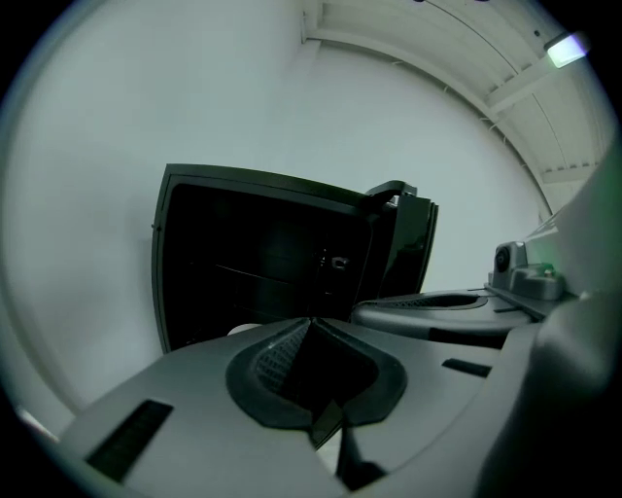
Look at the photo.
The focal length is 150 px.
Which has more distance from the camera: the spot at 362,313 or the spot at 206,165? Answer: spot at 206,165
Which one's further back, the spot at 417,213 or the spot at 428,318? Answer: spot at 417,213
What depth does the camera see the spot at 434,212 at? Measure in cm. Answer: 13.1
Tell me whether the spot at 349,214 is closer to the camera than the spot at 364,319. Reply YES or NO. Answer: NO
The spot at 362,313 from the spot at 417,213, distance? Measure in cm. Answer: 12.4
